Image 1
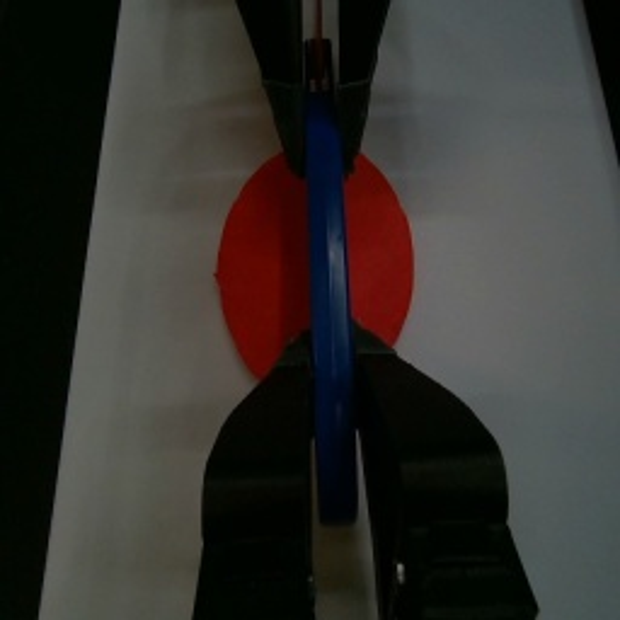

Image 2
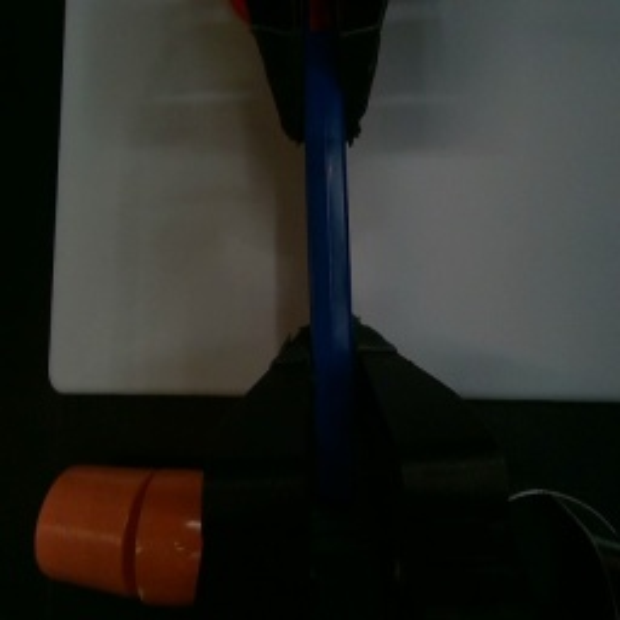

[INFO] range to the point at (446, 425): 8.1 cm
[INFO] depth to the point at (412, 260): 15.4 cm
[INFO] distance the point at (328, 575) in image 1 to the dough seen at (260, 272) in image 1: 10.3 cm
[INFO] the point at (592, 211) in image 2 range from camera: 14.8 cm
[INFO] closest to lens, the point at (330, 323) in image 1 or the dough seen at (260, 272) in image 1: the point at (330, 323) in image 1
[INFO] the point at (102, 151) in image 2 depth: 17.7 cm
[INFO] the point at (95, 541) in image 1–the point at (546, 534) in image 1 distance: 19.2 cm
